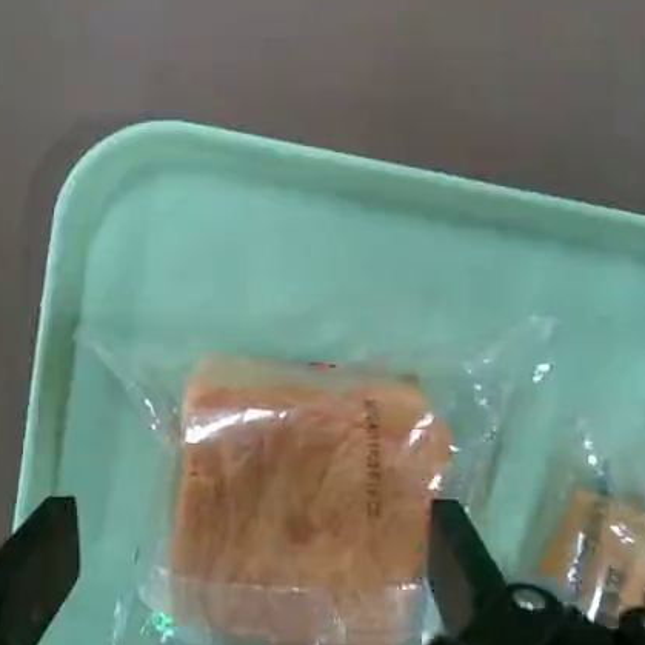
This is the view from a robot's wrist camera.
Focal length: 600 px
With respect to the gripper, is the green tray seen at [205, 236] located on the left or on the right?
=> left
Up or down, going by the wrist camera, to point the end effector at the green tray?
=> up
Find the distance between the green tray and the camera. Round it. Write numbers in words.
=> seven inches
